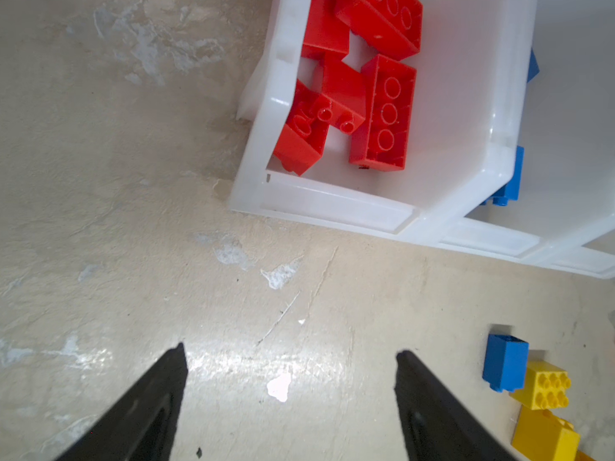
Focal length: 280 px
> Suppose someone pokes the yellow lego at 546,387 so it slides right in the picture; does it go away from the centre or toward the centre of the frame?
Away from the centre
> Were the blue lego at 507,350 dragged directly away from the gripper, would it drift right or left in this view?
Right
